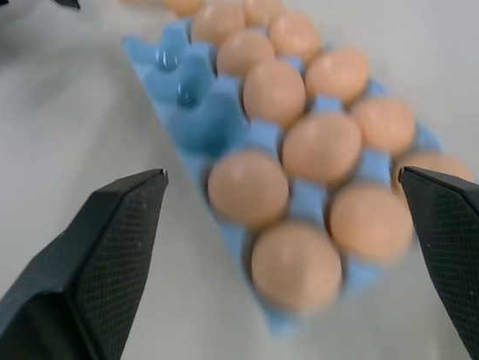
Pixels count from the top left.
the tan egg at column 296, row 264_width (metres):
0.04
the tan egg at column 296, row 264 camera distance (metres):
0.15
